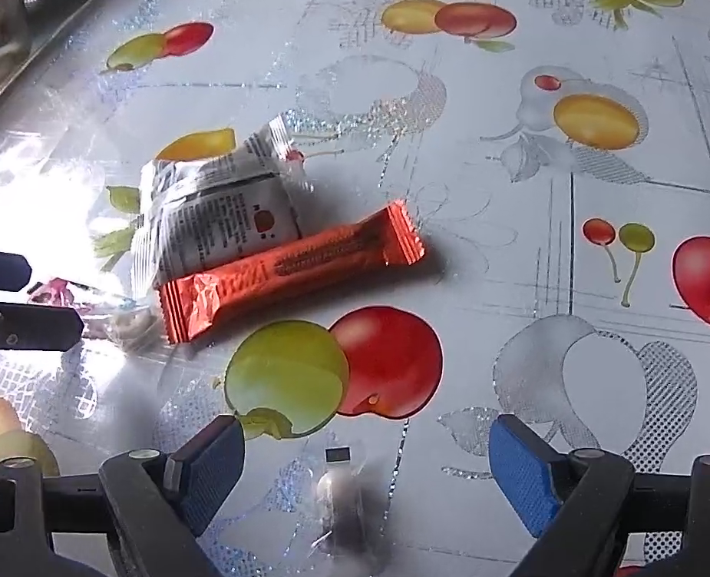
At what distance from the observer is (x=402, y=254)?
25.8cm

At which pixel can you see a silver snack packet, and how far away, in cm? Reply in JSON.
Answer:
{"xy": [216, 215], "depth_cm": 26.6}

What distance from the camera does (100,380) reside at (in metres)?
0.245

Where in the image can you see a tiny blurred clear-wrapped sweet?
(345, 498)

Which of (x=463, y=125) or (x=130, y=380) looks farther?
(x=463, y=125)

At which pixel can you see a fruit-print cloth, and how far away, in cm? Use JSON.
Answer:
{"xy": [586, 237], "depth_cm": 26.4}

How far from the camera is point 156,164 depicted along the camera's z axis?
29.2 centimetres

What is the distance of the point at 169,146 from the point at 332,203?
4.81 inches

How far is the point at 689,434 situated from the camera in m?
0.201

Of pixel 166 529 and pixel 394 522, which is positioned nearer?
pixel 166 529

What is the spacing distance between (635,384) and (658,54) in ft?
0.887

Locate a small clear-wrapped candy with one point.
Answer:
(125,325)

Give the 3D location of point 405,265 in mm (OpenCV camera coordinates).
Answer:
(23, -11, 265)

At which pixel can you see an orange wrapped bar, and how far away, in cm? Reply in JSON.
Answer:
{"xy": [290, 273], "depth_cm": 25.2}

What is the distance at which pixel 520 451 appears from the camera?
0.356 feet

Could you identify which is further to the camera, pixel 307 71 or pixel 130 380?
pixel 307 71

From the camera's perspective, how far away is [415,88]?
34.2cm

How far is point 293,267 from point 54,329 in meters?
0.108

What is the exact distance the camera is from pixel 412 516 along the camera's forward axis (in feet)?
0.654

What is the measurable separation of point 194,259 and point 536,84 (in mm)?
235

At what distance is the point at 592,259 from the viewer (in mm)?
256

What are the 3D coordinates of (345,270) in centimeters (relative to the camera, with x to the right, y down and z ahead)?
(-0.4, -0.8, 25.6)
